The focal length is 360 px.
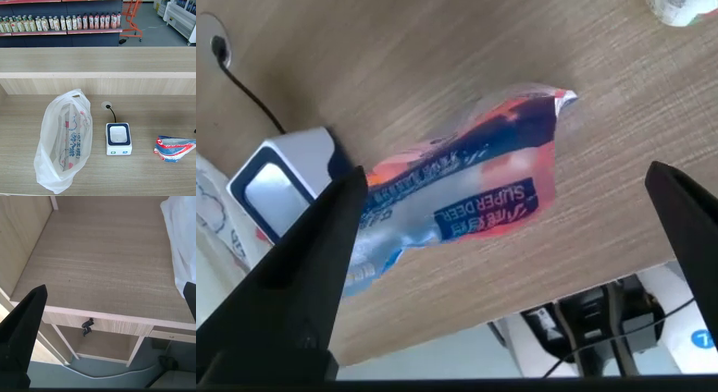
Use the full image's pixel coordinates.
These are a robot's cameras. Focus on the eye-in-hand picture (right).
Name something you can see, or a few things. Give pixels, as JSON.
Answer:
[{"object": "pouch", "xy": [467, 201]}]

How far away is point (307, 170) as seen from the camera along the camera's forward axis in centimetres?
31.3

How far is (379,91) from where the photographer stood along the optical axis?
0.329 metres

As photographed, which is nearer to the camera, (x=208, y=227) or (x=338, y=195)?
(x=338, y=195)

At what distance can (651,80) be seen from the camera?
9.09 inches

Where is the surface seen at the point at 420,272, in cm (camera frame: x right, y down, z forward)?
(-3.6, 7.6, 36.0)

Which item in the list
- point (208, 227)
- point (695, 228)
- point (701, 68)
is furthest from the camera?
point (208, 227)

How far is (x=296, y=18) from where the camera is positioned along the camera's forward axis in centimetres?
35.4

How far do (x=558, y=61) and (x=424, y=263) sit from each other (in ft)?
0.716

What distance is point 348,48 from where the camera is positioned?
13.14 inches

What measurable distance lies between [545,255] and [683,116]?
0.473ft

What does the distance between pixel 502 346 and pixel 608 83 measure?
3.475 feet

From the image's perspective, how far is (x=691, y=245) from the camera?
9.2 centimetres

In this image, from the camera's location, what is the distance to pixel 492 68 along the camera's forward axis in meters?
0.276

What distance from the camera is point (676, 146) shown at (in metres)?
0.234

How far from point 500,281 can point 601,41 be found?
20.9 centimetres

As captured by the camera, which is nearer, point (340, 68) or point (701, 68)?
point (701, 68)

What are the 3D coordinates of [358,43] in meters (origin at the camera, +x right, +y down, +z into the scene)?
(-0.089, -0.137, 0.327)
